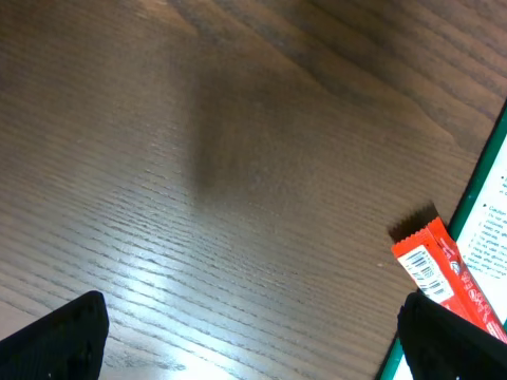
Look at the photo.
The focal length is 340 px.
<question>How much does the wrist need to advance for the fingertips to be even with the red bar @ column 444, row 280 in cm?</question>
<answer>around 7.7 cm</answer>
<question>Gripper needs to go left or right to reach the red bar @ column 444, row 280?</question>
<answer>right</answer>
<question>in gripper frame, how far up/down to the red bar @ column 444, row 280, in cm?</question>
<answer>down by 5.5 cm</answer>
